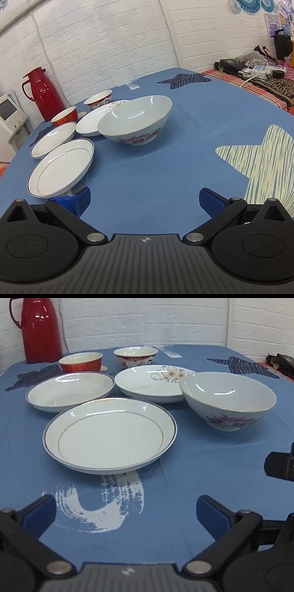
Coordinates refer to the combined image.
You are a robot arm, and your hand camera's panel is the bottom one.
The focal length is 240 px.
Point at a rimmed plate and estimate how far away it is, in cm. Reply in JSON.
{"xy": [110, 435], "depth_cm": 33.0}
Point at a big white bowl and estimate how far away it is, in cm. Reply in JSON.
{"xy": [228, 400], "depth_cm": 38.0}
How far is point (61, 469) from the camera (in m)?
0.288
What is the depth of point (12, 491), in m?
0.256
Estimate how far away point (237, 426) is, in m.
0.310
